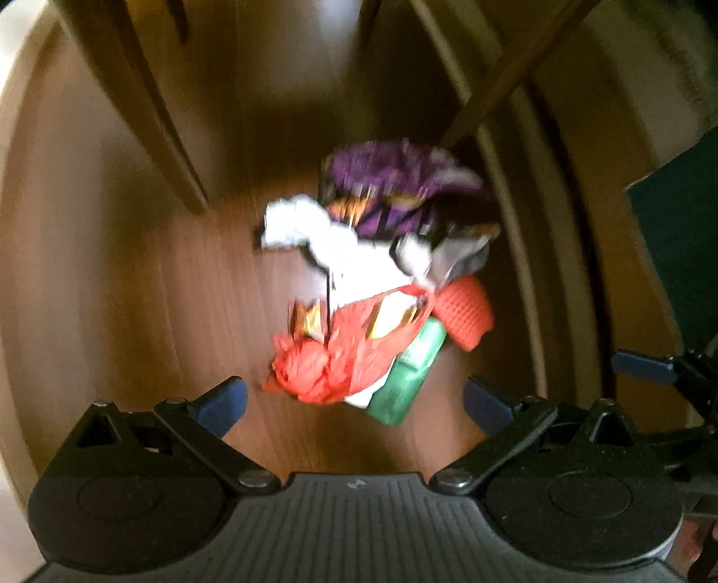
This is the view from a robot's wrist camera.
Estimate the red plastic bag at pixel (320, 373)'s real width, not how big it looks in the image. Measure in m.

0.097 m

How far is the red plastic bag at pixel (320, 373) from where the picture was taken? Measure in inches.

14.9 in

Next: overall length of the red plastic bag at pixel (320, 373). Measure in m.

0.228 m

